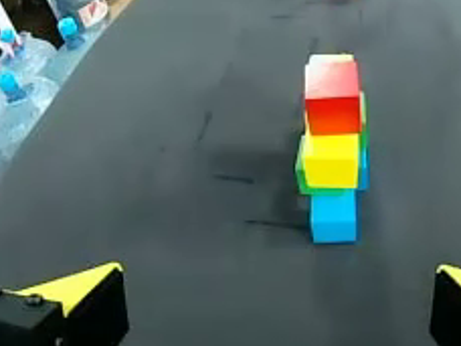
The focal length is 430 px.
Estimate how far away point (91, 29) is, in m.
1.995
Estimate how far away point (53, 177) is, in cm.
37.5
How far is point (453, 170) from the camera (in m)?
0.317
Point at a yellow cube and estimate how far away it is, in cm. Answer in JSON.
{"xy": [330, 156], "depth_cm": 24.0}
